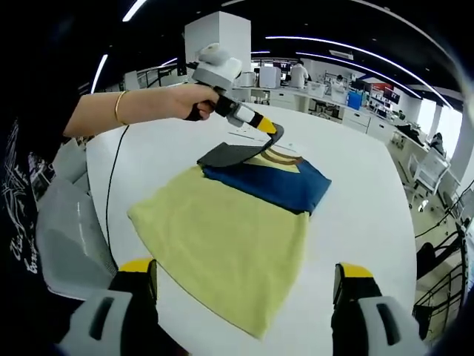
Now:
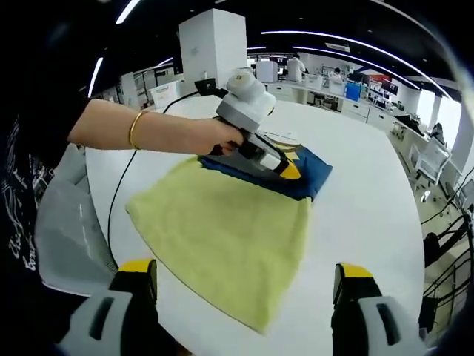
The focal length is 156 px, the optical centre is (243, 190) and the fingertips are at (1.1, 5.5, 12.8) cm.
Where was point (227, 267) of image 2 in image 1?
[227, 276]
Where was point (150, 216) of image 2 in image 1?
[152, 224]
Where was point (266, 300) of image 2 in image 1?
[263, 308]
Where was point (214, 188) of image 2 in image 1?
[214, 197]
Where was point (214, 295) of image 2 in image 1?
[214, 302]
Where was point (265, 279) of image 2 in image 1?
[263, 289]
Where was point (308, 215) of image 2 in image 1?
[306, 229]
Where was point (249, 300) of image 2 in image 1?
[247, 307]
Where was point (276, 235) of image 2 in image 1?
[274, 248]
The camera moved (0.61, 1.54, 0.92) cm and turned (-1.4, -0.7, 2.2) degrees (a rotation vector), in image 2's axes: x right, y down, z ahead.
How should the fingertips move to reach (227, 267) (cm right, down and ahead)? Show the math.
Match in image 1: (227, 276)
Lens distortion: too large to triangulate
Depth by eye ≈ 20.1 cm
Right of the camera ≈ -2.2 cm
Down from the camera ≈ 10.8 cm
From the fingertips = (right, down, depth) − fingertips = (-2.2, 10.8, 20.1) − (1.1, 5.5, 12.8) = (-3.3, 5.3, 7.3) cm
Between the fingers? no
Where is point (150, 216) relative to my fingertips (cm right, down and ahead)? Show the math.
Match in image 1: (152, 224)
Lens distortion: too large to triangulate
Depth by eye ≈ 27.0 cm
Right of the camera ≈ -18.6 cm
Down from the camera ≈ 5.3 cm
From the fingertips = (right, down, depth) − fingertips = (-18.6, 5.3, 27.0) − (1.1, 5.5, 12.8) = (-19.7, -0.2, 14.2) cm
Between the fingers? no
